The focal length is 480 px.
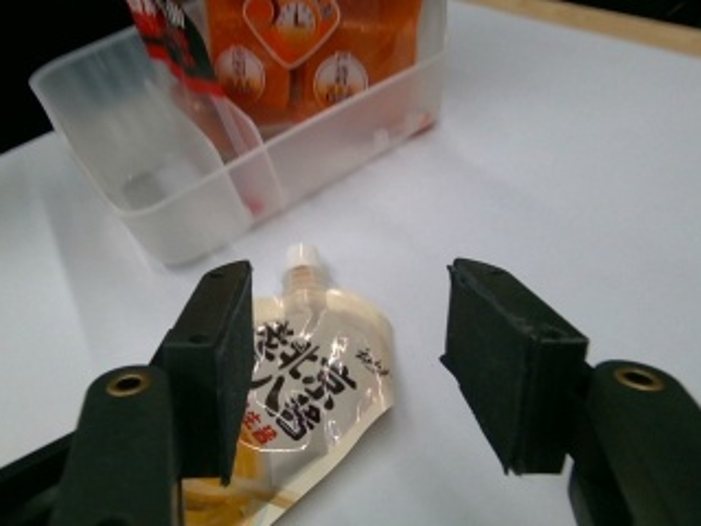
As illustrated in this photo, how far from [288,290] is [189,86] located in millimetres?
121

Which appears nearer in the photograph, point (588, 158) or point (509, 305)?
point (509, 305)

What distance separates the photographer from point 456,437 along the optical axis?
0.18 meters

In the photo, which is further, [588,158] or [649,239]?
[588,158]

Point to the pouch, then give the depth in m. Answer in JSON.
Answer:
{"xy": [307, 384], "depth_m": 0.194}

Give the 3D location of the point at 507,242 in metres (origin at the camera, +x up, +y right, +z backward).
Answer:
(0.011, 0.078, -0.248)

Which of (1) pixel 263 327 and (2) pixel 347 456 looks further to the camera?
(1) pixel 263 327

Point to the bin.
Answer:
[209, 165]

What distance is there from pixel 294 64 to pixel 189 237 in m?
0.13

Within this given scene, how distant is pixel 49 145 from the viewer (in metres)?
0.41

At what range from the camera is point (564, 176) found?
0.902 feet

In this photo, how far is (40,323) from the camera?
0.26 meters

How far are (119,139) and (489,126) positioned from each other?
0.26 meters

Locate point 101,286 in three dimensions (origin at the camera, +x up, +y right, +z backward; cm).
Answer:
(-1.4, -15.0, -27.4)

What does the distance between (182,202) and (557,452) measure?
0.21 m

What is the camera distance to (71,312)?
0.862 ft

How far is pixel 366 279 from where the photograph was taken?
0.804 ft

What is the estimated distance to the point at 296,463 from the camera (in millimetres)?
173

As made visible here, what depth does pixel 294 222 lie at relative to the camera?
284 mm
